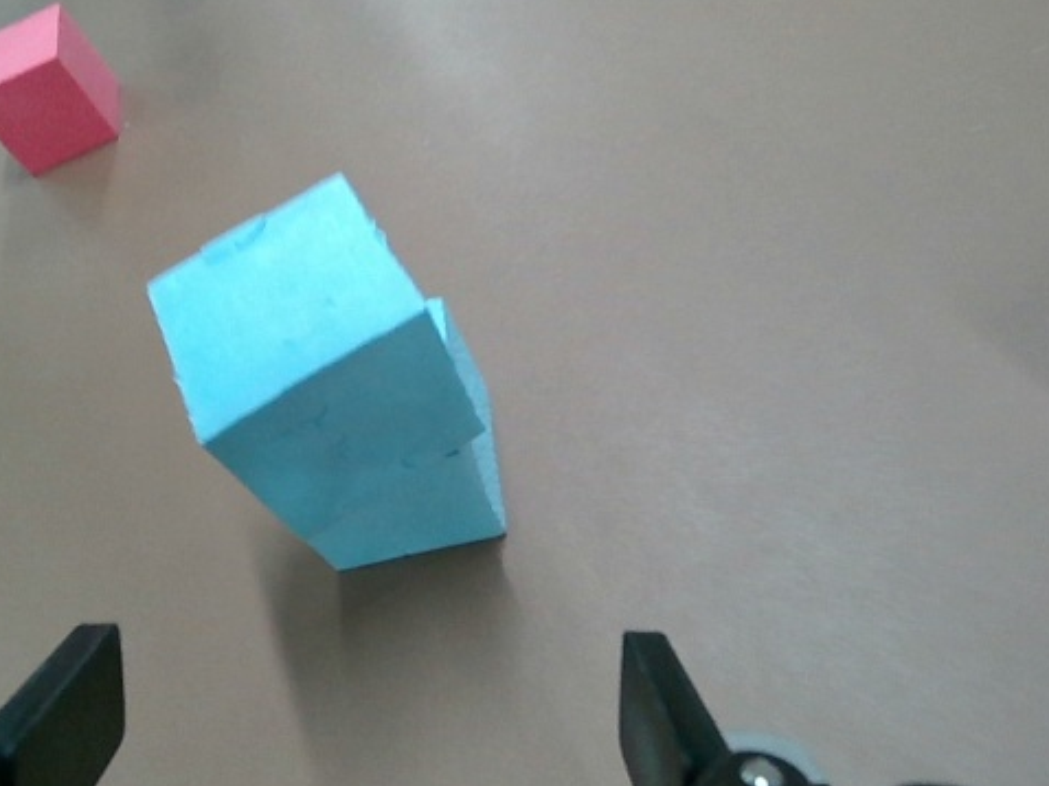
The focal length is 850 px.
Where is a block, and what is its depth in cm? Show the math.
Location: (38, 82)
Opposite edges: (9, 27), (74, 157)
Size in pixels = sqrt((74 - 9)^2 + (157 - 27)^2) = 145 px
Physical size ≈ 8.1 cm
Distance from the camera = focal length * physical size / size in pixels = 850 * 8.1 / 145 = 47.5 cm
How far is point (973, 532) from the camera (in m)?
0.244
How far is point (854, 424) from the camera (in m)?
0.273
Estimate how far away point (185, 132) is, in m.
0.487
